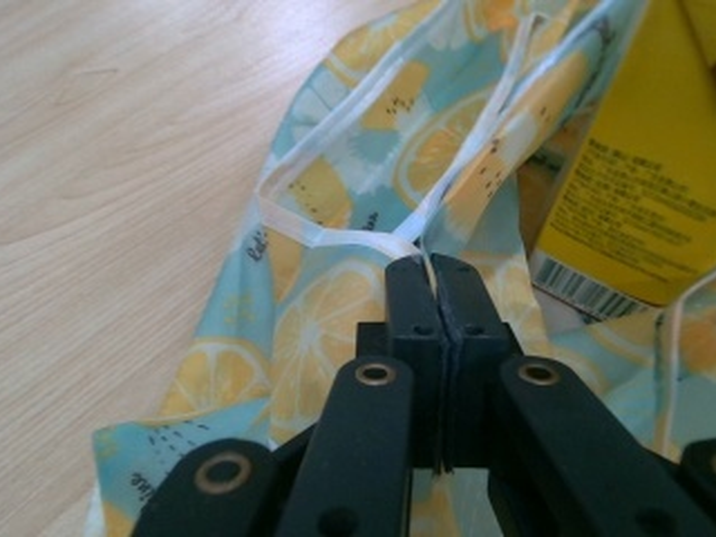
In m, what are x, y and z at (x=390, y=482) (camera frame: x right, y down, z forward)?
(0.004, 0.023, 0.052)

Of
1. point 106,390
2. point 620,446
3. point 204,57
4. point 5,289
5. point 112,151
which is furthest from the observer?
point 204,57

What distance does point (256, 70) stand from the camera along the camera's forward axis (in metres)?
0.227

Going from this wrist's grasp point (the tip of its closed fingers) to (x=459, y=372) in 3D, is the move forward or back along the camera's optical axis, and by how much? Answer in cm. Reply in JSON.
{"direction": "back", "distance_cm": 3.5}

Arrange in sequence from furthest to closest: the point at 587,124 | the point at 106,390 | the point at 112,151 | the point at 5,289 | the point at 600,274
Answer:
the point at 112,151 → the point at 5,289 → the point at 106,390 → the point at 600,274 → the point at 587,124

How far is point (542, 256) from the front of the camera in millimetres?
145

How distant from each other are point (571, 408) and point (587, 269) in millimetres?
86

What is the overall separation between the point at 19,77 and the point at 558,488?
0.285 meters

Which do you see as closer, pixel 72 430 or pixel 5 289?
pixel 72 430

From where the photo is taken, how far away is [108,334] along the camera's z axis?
0.170 metres

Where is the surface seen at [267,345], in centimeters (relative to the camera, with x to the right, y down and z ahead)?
(-2.8, 2.4, 15.3)

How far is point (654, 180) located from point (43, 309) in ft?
0.636

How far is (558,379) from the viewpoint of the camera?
69 millimetres

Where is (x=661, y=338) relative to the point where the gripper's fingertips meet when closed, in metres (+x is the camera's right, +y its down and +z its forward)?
(0.065, 0.011, 0.010)

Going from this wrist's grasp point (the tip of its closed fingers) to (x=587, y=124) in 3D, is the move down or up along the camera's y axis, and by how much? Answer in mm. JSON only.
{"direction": "up", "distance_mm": 40}

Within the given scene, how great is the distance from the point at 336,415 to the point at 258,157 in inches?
6.24

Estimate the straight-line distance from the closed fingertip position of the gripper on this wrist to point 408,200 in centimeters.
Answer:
5.2

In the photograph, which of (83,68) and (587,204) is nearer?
(587,204)

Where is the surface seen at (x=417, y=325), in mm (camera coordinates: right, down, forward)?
(10, 10, 81)

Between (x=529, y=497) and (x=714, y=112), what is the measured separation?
7.5 centimetres

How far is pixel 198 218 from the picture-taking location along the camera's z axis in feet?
0.623

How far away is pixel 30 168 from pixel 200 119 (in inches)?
2.88

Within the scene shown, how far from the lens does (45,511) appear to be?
144 mm

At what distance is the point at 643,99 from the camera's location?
91 mm

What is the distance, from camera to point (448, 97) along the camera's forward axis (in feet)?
0.528

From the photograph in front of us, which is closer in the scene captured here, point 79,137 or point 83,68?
point 79,137

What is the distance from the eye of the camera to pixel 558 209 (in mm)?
127
